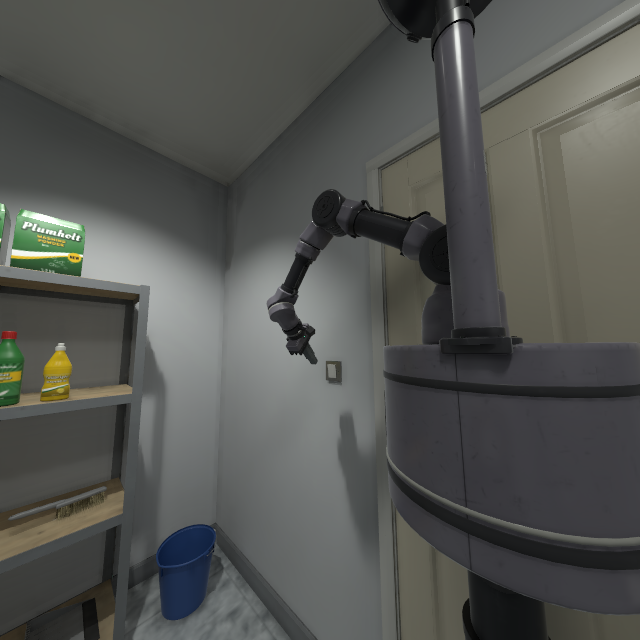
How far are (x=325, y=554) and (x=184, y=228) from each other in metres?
2.01

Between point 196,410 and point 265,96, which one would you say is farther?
point 196,410

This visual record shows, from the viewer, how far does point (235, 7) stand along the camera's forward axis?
36.60 inches

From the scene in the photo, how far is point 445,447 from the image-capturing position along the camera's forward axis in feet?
1.00

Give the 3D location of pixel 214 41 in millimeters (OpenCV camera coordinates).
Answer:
(-452, -1192, 1032)

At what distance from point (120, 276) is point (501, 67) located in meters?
1.90

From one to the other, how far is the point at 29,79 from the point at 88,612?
2526mm

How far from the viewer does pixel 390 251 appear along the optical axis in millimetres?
902

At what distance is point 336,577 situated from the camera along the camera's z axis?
37.53 inches

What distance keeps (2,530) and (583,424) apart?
1804mm

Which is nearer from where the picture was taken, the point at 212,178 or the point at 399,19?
the point at 399,19

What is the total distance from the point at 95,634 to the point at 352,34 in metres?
2.75

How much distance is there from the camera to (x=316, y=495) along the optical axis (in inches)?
41.63

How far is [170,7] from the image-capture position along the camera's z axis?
0.93m

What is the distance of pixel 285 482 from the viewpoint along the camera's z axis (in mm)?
1204

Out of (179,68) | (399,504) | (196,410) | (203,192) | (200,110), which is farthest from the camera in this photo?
(203,192)

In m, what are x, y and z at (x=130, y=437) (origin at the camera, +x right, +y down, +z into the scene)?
(-0.841, 0.522, 1.070)

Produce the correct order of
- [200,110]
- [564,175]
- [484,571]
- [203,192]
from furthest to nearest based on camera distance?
[203,192], [200,110], [564,175], [484,571]

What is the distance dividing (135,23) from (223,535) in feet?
8.73

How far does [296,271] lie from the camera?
2.322 feet

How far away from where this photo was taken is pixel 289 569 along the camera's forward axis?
3.731 feet

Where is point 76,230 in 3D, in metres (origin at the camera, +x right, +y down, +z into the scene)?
(-1.037, -0.381, 1.026)

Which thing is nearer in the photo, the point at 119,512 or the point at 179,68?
the point at 119,512
